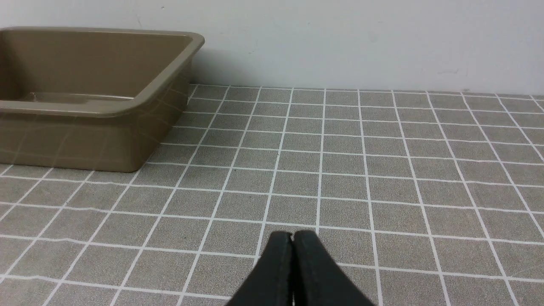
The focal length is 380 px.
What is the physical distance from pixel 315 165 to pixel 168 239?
0.578 feet

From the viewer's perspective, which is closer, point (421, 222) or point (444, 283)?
point (444, 283)

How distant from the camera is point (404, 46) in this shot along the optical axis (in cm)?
55.0

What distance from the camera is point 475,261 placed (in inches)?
12.50

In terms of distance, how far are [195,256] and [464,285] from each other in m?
0.215

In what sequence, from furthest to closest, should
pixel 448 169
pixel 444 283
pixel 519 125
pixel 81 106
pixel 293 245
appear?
pixel 519 125 → pixel 448 169 → pixel 81 106 → pixel 444 283 → pixel 293 245

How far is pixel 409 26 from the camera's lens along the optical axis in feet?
1.748

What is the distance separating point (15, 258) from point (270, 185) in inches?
9.32

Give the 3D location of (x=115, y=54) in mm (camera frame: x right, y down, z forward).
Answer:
(-218, -141, 515)

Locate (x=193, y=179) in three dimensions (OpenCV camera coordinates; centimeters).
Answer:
(-9.2, 2.1, 41.1)

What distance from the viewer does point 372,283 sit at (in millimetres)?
299

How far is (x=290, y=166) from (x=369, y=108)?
0.595ft

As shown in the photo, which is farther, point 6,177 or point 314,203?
point 6,177

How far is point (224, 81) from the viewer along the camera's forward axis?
618 mm

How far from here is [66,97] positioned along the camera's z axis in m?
0.558

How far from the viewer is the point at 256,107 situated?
551mm

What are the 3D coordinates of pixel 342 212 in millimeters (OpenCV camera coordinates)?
(59, 50, 365)

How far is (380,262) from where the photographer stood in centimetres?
31.6

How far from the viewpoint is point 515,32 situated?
522 millimetres

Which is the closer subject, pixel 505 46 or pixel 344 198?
pixel 344 198

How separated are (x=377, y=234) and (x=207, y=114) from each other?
0.301 m

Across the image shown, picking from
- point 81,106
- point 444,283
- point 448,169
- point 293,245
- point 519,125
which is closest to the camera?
point 293,245

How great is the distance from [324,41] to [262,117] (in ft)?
0.487
